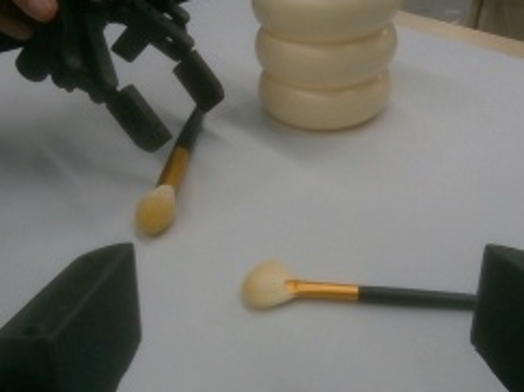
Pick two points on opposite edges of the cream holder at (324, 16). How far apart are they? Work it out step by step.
Physical size: about 9.5 cm
Edges: (257, 53), (393, 53)
Size in the image = 393 - 257 = 136 px
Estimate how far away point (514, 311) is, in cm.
8.7
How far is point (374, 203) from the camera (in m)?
0.29
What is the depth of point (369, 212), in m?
0.28
